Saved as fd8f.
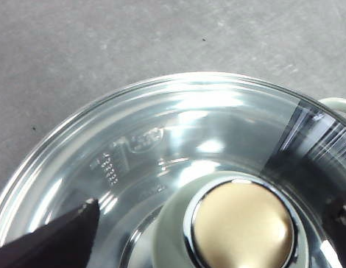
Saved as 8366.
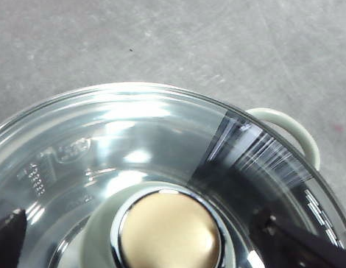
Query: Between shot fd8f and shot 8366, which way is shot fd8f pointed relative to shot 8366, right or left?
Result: Left
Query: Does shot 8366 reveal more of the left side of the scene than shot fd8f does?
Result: No
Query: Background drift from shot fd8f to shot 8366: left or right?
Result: Left
